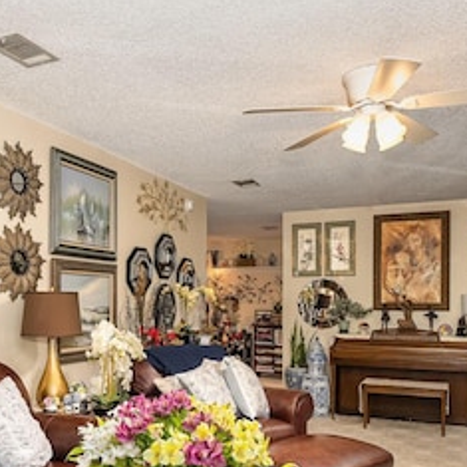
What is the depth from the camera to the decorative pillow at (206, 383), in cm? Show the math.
Edge pixels: (205, 359), (224, 404)
Real size across the view ≈ 32.5 cm
Size in pixels = sqrt((224 - 205)^2 + (404 - 359)^2) = 49 px
Focal length ≈ 560 px
Distance from the camera = focal length * real size / size in pixels = 560 * 32.5 / 49 = 371.4 cm
